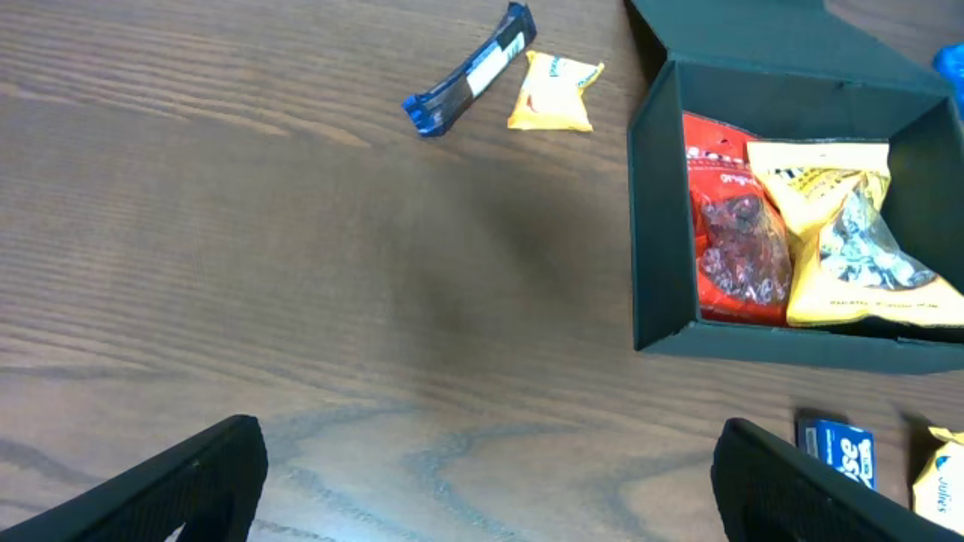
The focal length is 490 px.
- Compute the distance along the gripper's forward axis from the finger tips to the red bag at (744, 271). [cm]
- 21.0 centimeters
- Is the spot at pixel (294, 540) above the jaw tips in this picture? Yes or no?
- no
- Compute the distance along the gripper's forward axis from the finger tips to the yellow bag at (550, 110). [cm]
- 30.9 centimeters
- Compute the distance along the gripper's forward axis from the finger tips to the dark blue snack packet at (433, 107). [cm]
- 29.8 centimeters
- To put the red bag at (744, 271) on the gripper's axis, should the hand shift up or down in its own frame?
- down
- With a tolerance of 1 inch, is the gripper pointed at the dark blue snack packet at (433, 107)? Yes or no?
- no
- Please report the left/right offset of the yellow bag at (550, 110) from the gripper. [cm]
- right by 4.8 centimeters
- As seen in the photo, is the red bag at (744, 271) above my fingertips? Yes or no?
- yes
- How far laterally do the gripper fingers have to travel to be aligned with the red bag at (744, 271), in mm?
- right by 166 millimeters
